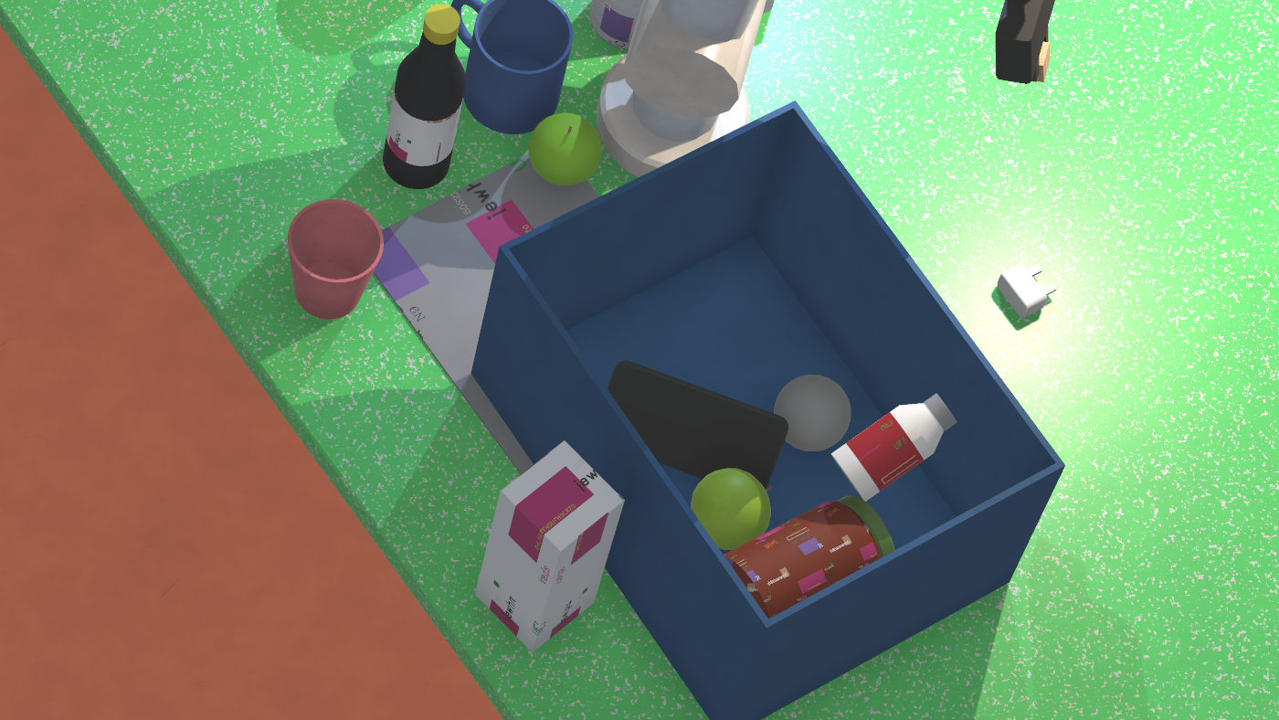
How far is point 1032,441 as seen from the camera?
12.222ft

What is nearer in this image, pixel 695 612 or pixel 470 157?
pixel 695 612

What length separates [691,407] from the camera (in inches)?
152.57

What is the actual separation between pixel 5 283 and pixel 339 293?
1.12 metres

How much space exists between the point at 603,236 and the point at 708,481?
0.742ft

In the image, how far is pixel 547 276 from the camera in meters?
3.83

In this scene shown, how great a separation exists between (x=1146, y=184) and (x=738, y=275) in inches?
15.75

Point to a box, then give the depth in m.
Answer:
(548, 545), 3.647 m

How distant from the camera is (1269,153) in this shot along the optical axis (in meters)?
4.15

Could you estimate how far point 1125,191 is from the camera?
4.11m

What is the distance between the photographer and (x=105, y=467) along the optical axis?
15.807 ft

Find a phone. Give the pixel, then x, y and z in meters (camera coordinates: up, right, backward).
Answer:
(697,424), at (-0.055, 0.050, -3.879)

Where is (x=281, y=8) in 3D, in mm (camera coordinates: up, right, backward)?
(317, -323, -4078)

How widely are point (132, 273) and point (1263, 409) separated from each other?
1.45 m

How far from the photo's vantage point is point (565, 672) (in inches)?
149.55

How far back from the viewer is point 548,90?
400.0cm

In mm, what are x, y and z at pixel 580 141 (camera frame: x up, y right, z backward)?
(193, -52, -3983)

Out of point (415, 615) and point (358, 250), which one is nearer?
point (358, 250)

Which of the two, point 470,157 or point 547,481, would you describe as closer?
point 547,481
